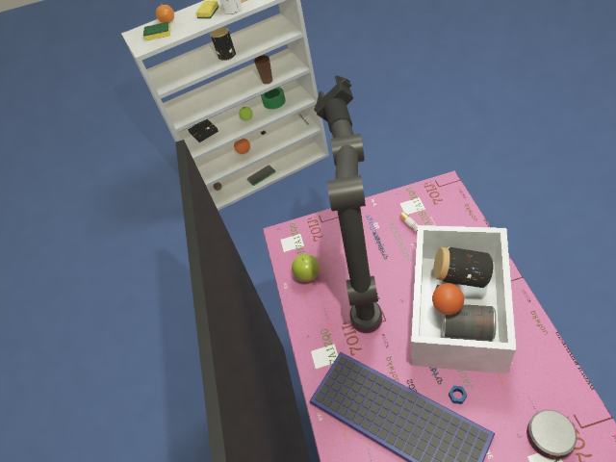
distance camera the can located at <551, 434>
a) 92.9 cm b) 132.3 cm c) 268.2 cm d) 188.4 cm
a
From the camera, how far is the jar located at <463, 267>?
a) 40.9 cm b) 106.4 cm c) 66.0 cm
b
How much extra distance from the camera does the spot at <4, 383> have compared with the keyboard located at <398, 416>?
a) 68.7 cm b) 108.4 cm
b
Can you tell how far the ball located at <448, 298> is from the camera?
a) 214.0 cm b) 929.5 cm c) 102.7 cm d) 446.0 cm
c
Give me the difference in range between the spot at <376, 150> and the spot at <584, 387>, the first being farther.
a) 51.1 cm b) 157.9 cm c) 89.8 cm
b
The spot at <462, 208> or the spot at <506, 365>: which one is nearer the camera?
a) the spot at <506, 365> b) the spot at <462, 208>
a
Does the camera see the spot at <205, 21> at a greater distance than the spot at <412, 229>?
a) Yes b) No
a
